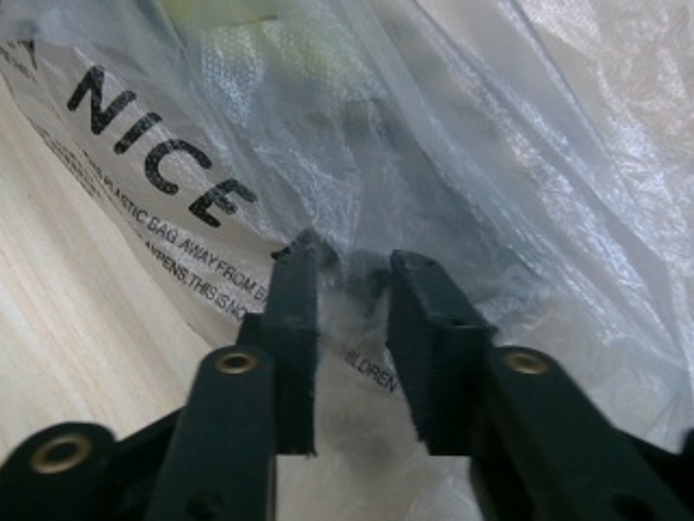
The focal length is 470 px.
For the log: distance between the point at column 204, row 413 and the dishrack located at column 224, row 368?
The camera can't see the dishrack from here.

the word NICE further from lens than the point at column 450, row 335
yes

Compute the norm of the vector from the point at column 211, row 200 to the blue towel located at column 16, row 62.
I don't see the blue towel anywhere in the frame.

